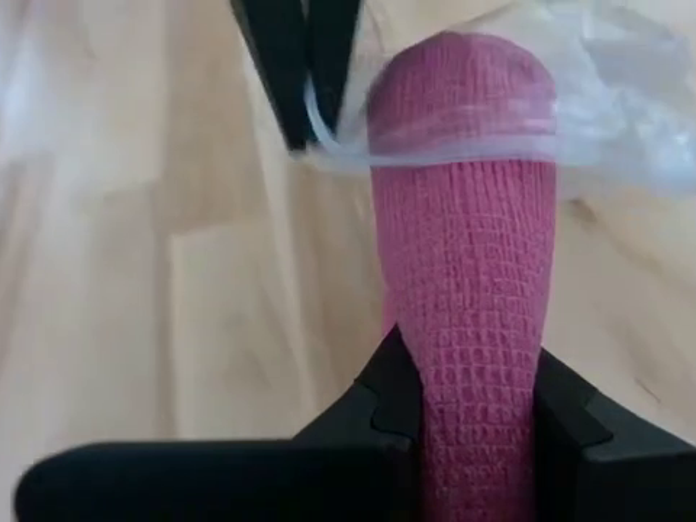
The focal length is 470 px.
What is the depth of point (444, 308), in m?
0.08
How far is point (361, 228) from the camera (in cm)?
19.8
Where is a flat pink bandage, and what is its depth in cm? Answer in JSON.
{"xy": [463, 248], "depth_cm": 8.2}
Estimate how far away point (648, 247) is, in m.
0.19
